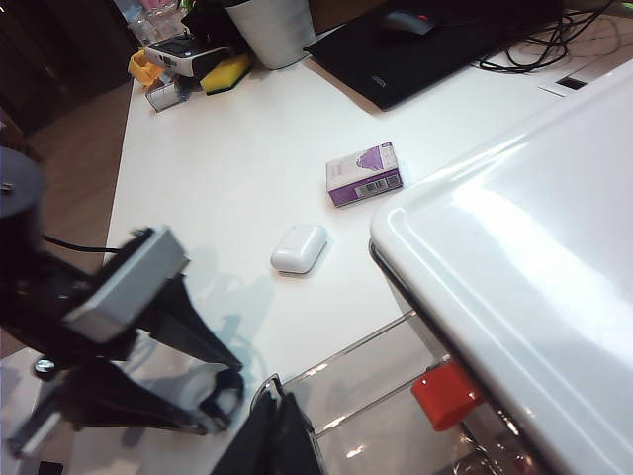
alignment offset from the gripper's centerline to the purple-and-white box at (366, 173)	right: 1.8 in; down: 3.9 in
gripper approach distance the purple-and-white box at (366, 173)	14.0 in
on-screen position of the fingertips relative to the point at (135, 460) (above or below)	above
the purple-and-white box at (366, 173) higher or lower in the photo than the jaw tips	higher
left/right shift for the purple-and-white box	right: 1.8 in
